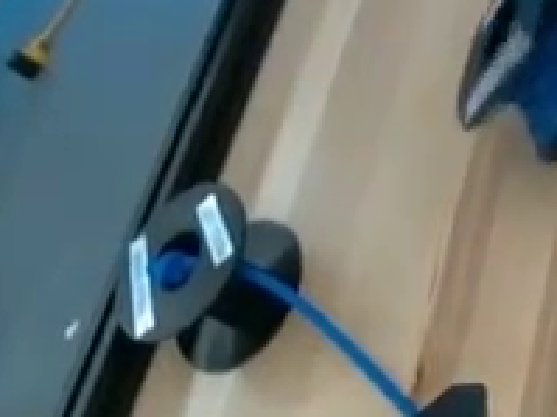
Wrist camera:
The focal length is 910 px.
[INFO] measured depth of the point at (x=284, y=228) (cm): 39
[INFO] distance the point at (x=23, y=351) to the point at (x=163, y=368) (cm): 184
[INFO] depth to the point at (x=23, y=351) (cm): 215
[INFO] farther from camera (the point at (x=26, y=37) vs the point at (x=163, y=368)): point at (x=26, y=37)
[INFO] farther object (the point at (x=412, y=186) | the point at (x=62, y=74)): point at (x=62, y=74)
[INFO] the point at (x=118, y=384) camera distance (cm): 40
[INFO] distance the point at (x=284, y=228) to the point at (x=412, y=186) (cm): 6
